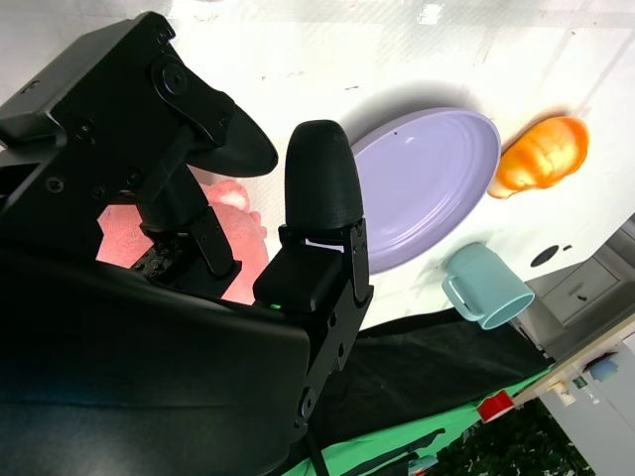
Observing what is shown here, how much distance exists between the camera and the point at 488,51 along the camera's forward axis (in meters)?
0.30

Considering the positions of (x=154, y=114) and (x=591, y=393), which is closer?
(x=154, y=114)

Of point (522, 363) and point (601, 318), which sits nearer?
point (522, 363)

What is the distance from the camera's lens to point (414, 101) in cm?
30.5

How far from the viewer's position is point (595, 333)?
1890mm

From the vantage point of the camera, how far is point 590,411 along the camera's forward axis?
218.1 centimetres

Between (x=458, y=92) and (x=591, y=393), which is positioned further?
(x=591, y=393)

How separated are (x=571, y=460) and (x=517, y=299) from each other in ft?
15.03

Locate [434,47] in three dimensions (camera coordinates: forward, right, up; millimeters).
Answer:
(274, 80, 137)

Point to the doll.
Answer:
(119, 229)

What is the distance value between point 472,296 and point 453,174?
0.19 m

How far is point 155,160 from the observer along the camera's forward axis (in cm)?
8.0

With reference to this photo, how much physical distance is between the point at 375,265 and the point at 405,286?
0.481 feet

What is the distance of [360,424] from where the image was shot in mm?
835

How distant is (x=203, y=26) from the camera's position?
204 millimetres

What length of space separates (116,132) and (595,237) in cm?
87.1

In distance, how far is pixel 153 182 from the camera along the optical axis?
0.264 feet

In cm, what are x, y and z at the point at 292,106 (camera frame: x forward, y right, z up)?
(26.3, -1.9, 9.0)
